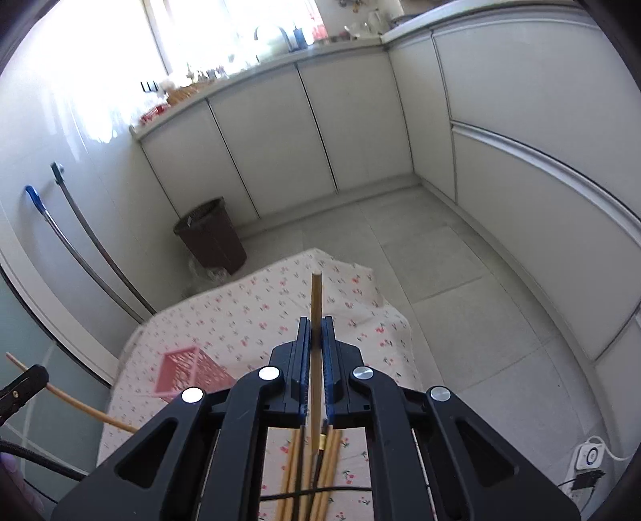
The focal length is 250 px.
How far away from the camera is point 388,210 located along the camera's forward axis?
1072mm

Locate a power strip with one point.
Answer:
[589,460]

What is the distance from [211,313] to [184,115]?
90.4 cm

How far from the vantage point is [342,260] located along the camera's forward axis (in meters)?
0.905

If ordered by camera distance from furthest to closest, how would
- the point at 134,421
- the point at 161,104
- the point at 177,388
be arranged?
the point at 161,104, the point at 134,421, the point at 177,388

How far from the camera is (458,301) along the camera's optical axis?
61.0 centimetres

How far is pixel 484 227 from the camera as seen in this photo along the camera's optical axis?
2.192ft

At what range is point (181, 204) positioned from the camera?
108.4 cm

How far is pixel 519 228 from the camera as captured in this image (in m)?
0.480

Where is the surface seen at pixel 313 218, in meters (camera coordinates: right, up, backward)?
(-0.013, 0.230, -1.214)

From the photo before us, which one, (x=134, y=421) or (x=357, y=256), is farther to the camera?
(x=357, y=256)

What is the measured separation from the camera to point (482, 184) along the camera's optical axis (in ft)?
1.944

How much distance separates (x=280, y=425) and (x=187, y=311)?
52.4 cm

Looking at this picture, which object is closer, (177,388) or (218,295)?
(177,388)

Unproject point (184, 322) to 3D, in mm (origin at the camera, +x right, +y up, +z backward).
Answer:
(-288, -127, -477)

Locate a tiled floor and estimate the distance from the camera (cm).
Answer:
(460, 289), 63.7 cm

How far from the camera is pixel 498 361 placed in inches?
17.22

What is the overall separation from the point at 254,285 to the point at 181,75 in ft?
5.233

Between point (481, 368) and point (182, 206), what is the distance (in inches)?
53.27
